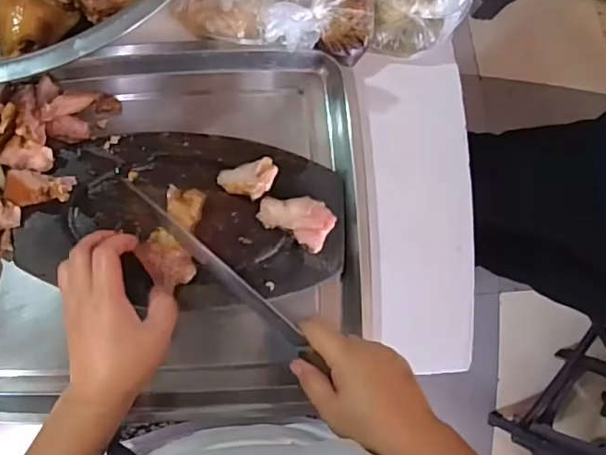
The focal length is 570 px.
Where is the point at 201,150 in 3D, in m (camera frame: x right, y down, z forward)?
(-0.089, -0.068, 0.494)

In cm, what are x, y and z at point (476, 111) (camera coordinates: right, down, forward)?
(47.8, -30.7, 144.2)

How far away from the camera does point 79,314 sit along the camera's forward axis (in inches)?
15.44

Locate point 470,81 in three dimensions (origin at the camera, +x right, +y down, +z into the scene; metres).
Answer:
(0.490, -0.404, 1.507)

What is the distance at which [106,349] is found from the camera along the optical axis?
38.4cm

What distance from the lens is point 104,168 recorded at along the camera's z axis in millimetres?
471

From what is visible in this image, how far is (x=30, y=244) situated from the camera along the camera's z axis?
0.449 meters

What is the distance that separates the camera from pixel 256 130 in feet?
1.712

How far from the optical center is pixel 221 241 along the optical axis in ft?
1.609

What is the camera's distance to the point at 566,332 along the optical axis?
1.534 metres

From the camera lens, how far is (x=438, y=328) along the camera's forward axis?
1.784 ft

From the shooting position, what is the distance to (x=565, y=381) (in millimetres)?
1346
